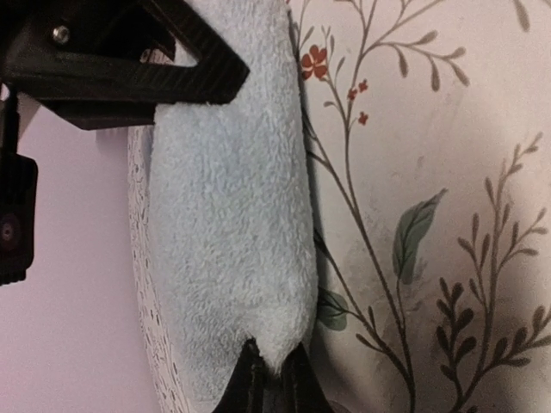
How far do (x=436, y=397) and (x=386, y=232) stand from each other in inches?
1.97

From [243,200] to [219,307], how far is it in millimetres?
33

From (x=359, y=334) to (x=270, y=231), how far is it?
4.4 centimetres

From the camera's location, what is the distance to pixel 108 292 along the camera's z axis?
18.80 inches

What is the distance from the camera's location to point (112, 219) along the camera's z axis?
52.8cm

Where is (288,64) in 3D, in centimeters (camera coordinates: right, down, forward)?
(0.6, -5.0, 9.8)

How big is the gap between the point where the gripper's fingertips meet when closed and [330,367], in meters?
0.022

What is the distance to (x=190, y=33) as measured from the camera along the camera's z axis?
0.271 ft

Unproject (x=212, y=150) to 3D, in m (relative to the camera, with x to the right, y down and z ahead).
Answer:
(-0.018, -0.016, 0.086)

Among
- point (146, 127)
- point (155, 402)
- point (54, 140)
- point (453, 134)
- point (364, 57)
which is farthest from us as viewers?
point (54, 140)

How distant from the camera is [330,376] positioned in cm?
9.4

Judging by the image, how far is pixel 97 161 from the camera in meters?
0.545

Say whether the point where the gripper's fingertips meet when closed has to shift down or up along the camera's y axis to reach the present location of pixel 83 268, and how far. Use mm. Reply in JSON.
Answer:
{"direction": "down", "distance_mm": 72}

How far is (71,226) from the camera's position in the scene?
0.476 metres

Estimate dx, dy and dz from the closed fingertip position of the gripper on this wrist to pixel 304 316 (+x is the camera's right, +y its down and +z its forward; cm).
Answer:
(0.9, -1.9, -1.3)

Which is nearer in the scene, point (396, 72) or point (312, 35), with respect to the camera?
point (396, 72)

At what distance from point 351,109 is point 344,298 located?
0.198 feet

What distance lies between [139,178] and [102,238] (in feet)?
0.619

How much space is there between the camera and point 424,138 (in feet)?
0.221

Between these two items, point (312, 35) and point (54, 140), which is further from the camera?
point (54, 140)

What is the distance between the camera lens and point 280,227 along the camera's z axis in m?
0.084

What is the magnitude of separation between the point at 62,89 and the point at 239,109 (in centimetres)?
6.1

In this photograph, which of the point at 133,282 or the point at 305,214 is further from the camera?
the point at 133,282

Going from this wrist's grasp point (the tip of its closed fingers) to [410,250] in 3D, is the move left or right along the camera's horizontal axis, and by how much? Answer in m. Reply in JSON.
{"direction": "right", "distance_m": 0.036}

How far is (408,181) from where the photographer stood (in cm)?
7.2

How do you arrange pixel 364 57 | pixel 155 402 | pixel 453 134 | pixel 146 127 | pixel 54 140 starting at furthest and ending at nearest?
1. pixel 54 140
2. pixel 155 402
3. pixel 146 127
4. pixel 364 57
5. pixel 453 134

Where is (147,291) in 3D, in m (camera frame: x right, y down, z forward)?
(-0.179, 0.127, 0.381)
